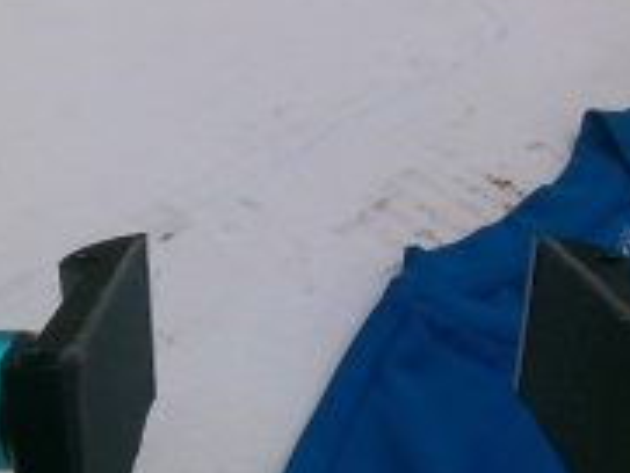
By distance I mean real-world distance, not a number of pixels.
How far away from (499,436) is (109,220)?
0.14 m

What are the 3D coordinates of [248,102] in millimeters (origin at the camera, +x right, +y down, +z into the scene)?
(-27, -54, 308)

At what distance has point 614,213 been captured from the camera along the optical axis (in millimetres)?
276

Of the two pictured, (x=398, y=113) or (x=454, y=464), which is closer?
(x=454, y=464)

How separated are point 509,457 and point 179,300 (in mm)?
102

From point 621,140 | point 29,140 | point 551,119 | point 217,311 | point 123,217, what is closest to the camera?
point 217,311

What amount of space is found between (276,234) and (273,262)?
1.4cm

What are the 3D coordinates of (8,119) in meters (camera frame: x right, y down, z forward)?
(-0.114, -0.043, 0.276)

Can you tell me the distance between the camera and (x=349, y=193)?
10.72 inches

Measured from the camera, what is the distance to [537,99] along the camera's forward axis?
346 mm

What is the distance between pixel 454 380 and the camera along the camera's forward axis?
20.9 cm

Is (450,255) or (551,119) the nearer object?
(450,255)

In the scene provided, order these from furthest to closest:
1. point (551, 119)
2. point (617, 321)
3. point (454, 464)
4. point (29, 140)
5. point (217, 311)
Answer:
point (551, 119) > point (29, 140) > point (217, 311) > point (454, 464) > point (617, 321)

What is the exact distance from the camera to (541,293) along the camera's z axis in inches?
4.26

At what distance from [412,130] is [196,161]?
9.2cm

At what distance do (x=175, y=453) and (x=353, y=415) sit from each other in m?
0.05

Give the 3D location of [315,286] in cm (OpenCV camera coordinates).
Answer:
(0.0, 1.6, 23.4)

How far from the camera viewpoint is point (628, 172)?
0.30 m

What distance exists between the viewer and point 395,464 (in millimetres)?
186

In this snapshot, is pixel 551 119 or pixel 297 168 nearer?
pixel 297 168

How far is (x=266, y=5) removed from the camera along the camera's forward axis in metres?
0.38

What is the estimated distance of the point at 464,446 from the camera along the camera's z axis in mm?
194
